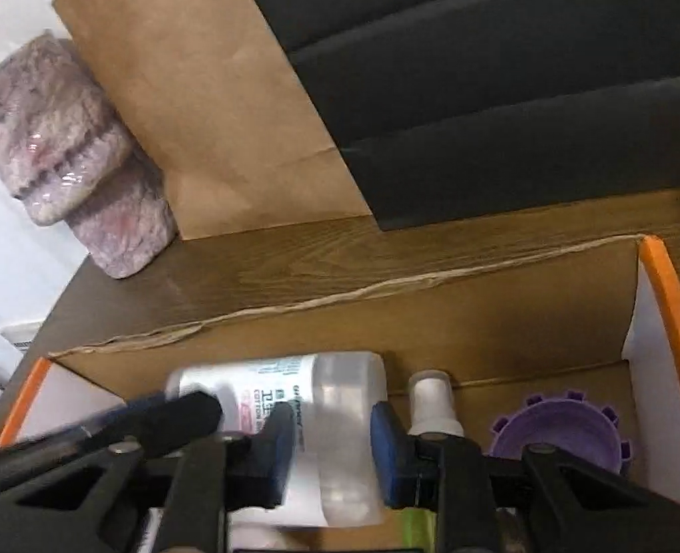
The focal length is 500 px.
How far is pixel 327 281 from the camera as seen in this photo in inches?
12.23

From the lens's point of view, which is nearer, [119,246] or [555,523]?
[555,523]

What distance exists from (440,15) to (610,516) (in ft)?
0.715

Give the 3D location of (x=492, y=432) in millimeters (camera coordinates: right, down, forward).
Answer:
(56, 57, 171)

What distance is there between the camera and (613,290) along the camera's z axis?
15.4 centimetres

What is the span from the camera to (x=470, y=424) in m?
0.195

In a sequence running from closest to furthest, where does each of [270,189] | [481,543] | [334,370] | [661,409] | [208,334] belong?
[481,543]
[661,409]
[334,370]
[208,334]
[270,189]

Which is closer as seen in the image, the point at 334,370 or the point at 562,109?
the point at 334,370

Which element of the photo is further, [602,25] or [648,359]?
[602,25]

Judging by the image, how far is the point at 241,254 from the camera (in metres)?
0.380

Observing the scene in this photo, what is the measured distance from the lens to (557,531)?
6.0 cm

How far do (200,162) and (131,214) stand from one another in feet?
0.344

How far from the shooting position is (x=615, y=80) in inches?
7.84

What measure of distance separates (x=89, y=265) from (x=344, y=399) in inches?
19.83

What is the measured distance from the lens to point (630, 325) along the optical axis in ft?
0.536

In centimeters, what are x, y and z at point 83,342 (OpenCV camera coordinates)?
(-24.0, 6.0, 42.0)

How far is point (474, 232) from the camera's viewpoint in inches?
11.00

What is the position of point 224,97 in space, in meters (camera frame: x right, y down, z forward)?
(-0.078, -0.122, 0.317)

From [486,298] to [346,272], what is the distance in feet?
0.484

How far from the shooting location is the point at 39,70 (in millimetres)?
335

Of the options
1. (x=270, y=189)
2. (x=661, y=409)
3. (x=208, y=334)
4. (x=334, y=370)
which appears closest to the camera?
(x=661, y=409)

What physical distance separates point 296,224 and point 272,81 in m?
0.112

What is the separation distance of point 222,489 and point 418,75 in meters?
0.221
